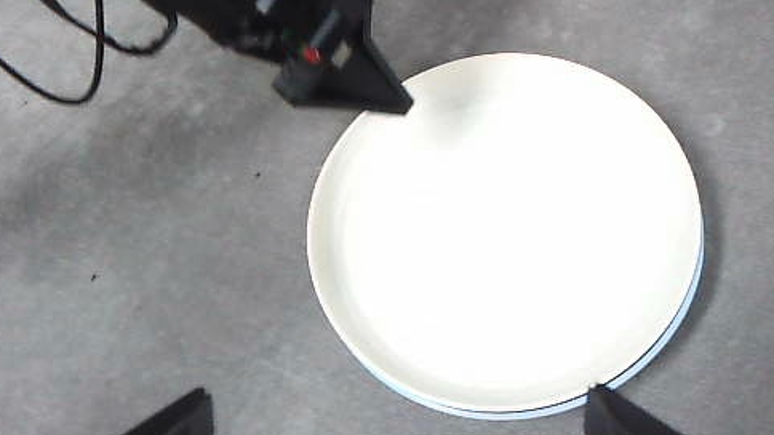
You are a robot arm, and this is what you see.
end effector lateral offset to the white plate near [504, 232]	right by 0.06 metres
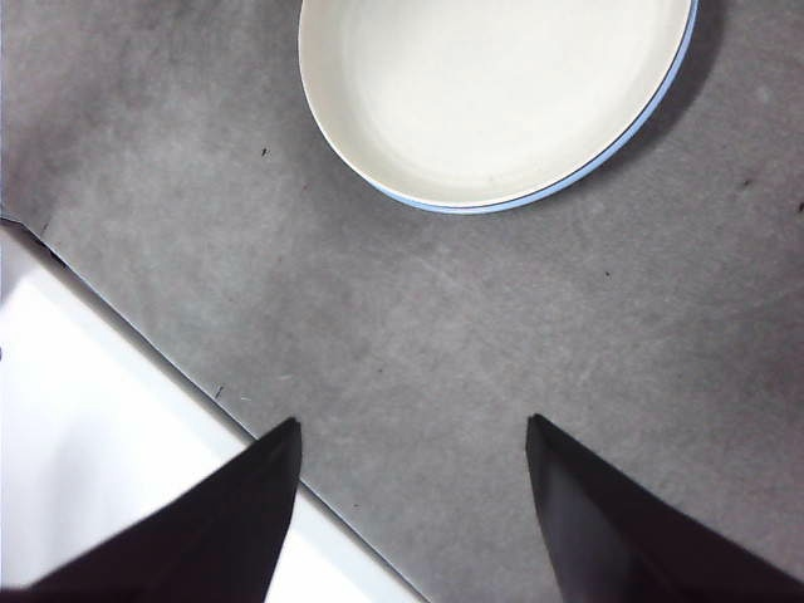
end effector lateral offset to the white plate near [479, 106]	right by 0.04 metres
